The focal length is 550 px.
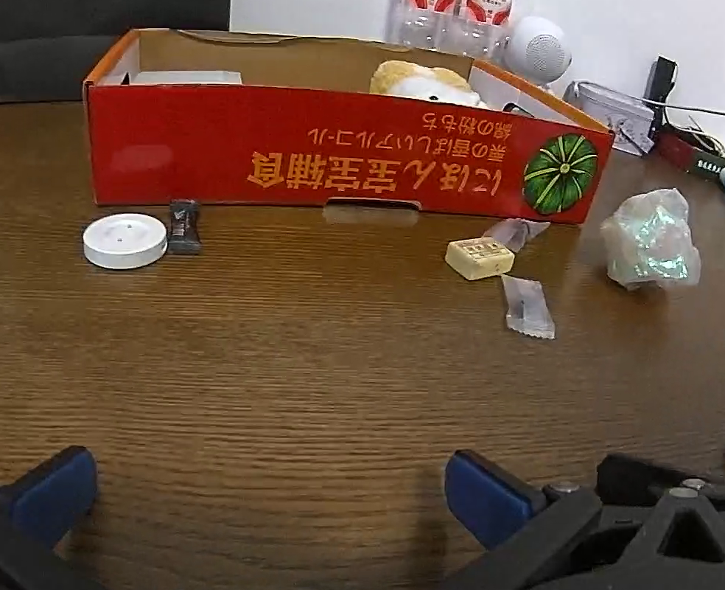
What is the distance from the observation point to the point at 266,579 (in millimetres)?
130

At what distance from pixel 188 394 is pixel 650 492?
6.06 inches

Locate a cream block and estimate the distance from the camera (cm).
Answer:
(480, 257), 27.4 cm

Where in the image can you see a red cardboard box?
(349, 163)

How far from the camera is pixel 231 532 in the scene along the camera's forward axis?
140 millimetres

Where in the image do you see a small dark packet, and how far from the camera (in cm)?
(185, 227), 25.9 cm

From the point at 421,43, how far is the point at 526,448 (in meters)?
0.496

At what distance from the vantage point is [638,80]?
2.205 ft

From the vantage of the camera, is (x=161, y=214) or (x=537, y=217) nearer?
(x=161, y=214)

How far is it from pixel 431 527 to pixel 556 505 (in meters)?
0.074

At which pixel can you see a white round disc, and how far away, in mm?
(126, 242), 235 mm

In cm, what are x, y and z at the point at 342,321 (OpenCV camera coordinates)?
(-0.8, 1.1, 23.0)

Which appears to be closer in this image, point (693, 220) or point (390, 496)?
point (390, 496)

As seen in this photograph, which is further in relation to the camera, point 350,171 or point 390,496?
point 350,171

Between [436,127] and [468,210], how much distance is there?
0.207 feet

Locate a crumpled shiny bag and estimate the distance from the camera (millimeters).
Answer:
(651,249), 273 millimeters

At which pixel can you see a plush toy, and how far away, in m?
[423,83], 0.411 m

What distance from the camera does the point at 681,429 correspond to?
213 millimetres

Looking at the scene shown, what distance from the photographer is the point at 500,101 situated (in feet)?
1.529

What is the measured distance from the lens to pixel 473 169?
0.320 metres

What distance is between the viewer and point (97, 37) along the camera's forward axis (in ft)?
1.401

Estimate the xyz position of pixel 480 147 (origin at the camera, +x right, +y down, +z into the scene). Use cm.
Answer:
(7.1, -8.6, 31.0)

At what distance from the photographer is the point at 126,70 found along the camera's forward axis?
1.138 ft
